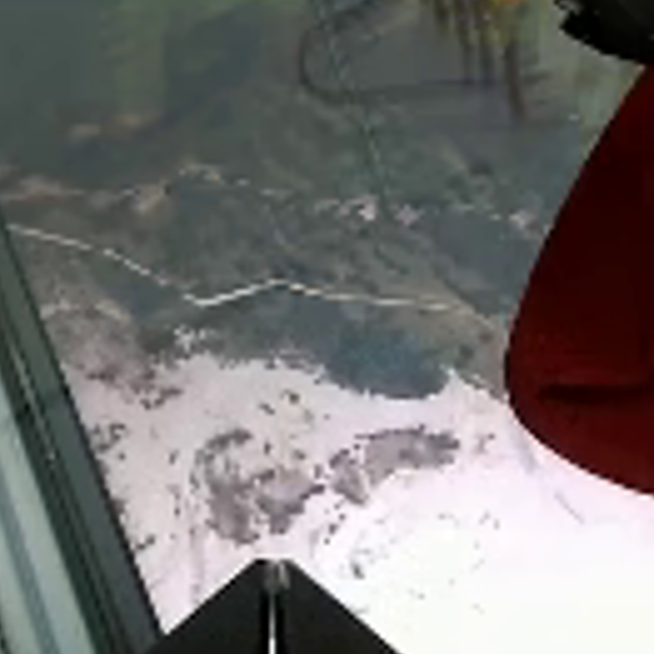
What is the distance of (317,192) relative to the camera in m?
0.644

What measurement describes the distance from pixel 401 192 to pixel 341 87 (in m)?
0.105

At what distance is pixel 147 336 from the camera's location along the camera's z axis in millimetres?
607

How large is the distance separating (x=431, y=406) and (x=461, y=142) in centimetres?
17.5

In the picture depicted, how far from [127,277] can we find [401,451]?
21.2cm

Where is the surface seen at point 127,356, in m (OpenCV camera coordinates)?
(-0.105, 0.016, 0.602)

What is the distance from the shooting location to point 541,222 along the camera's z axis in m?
0.583

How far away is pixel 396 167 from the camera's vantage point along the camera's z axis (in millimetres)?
638

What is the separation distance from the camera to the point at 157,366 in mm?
591

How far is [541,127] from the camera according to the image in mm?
622

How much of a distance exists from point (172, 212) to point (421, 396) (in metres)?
0.215

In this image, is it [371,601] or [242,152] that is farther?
[242,152]

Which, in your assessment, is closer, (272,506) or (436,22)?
(272,506)

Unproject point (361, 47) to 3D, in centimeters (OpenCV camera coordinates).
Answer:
(2.0, -16.7, 71.7)

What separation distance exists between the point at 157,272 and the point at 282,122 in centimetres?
12.4

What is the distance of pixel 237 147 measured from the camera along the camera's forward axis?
0.691 meters

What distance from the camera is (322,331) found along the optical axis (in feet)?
1.888

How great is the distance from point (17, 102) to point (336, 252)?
29.7 centimetres

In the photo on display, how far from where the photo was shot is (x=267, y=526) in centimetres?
50.7

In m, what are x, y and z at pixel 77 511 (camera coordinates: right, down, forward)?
(-0.121, 0.089, 0.543)
